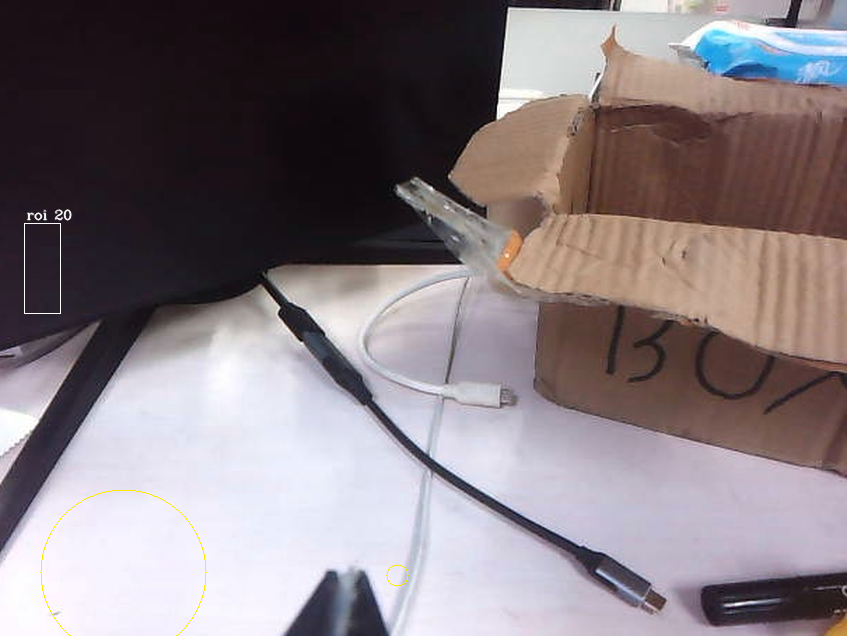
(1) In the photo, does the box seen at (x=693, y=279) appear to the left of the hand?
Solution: No
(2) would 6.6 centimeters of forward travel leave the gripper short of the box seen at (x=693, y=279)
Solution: Yes
